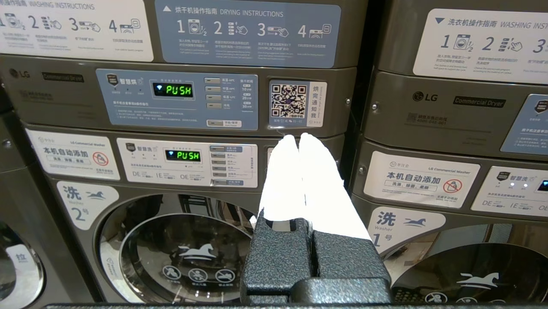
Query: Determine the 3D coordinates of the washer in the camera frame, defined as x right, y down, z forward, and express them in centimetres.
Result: (-24.7, 8.0, 60.3)
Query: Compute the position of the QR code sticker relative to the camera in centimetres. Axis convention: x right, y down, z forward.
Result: (2.7, -10.1, 49.2)
